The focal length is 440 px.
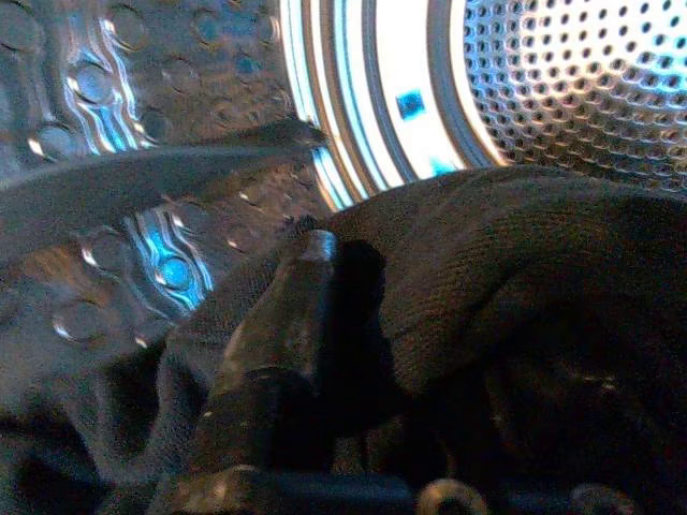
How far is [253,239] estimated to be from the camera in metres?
0.352

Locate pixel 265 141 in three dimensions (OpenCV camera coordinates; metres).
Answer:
(-0.068, -0.096, 0.377)

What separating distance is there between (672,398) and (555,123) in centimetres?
35.6

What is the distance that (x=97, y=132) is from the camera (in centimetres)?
27.2

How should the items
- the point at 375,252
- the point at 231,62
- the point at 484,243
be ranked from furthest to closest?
the point at 231,62 > the point at 375,252 > the point at 484,243

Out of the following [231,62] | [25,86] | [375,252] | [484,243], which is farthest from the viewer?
[231,62]

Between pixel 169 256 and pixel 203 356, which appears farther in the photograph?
pixel 169 256

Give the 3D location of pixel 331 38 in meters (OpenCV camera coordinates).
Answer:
(-0.011, -0.196, 0.397)

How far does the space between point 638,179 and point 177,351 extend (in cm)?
39.8

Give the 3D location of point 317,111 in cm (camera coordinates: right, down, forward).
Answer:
(-2.6, -13.8, 42.3)

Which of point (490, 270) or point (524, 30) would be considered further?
point (524, 30)

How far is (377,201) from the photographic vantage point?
117mm

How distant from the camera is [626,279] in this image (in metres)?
0.068

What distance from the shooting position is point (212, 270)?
0.306 metres

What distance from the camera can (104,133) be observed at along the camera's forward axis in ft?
0.908

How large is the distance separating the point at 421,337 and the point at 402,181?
37.8 cm

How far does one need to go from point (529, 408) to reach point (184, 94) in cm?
32.6

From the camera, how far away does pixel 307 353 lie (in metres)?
0.061

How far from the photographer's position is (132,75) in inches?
11.31

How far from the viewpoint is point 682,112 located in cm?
32.9

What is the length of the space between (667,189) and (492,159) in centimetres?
14.1

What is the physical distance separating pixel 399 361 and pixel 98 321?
0.227 meters

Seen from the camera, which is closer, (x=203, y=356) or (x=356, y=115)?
(x=203, y=356)
